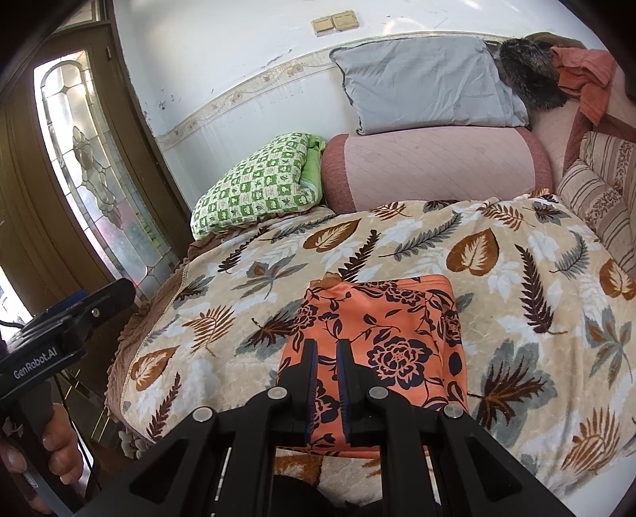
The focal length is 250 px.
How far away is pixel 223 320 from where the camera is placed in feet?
1.51

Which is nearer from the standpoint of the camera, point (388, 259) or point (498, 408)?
point (498, 408)

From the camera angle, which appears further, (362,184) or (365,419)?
(362,184)

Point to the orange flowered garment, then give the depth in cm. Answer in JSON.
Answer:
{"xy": [378, 350], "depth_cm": 25.7}

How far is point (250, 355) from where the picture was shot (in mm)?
370

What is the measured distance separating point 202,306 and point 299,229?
335 mm

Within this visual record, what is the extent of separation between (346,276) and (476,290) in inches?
9.41

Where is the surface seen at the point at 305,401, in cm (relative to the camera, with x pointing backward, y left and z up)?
(-7.6, 0.6, -4.2)

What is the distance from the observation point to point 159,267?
3.289ft

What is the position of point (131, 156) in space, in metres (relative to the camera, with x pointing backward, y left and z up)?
(-0.776, 0.911, 0.581)

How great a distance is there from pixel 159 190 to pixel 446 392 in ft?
4.39

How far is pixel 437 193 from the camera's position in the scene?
605 mm

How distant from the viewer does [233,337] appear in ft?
1.36

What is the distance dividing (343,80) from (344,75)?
22 mm

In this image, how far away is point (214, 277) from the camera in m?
0.62

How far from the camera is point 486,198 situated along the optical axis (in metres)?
0.56

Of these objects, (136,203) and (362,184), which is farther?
(136,203)

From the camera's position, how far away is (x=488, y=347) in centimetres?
25.7
